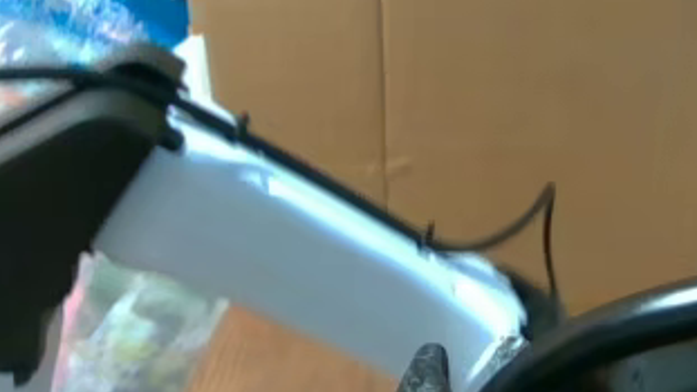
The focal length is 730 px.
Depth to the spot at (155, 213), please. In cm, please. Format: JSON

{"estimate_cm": 24.1}

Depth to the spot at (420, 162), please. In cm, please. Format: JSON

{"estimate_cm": 85.5}

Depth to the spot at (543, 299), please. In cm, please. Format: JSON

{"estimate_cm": 37.6}

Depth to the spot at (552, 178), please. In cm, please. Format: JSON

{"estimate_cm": 83.5}

